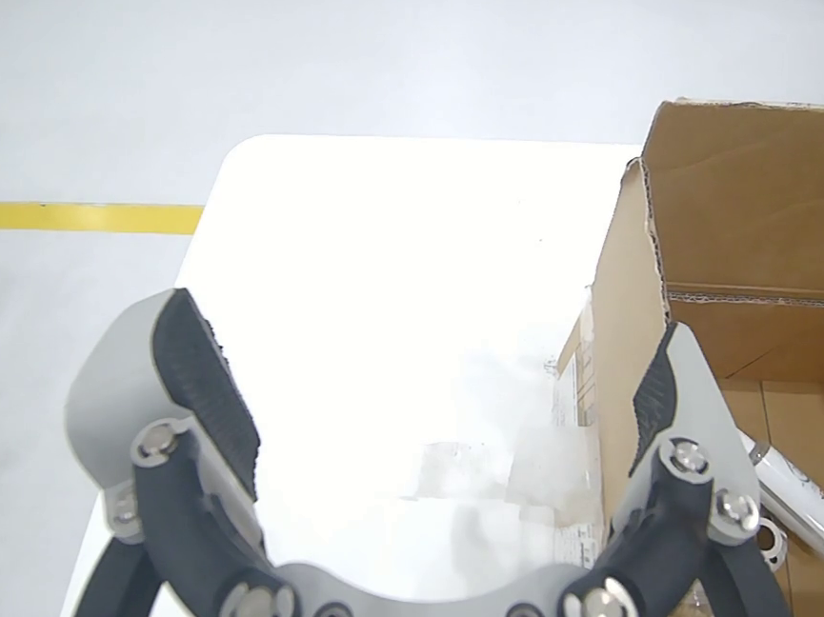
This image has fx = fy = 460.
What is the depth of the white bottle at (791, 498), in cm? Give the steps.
Actual size ≈ 4.0 cm
Edge pixels: (774, 518), (809, 479)
Size in the image = √((809 - 774)² + (518 - 479)²) = 52 px
Distance from the camera = focal length · actual size / size in the image = 460 · 4.0 / 52 = 35.4 cm
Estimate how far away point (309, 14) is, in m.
1.692
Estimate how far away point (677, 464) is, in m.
0.084
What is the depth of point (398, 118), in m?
1.440
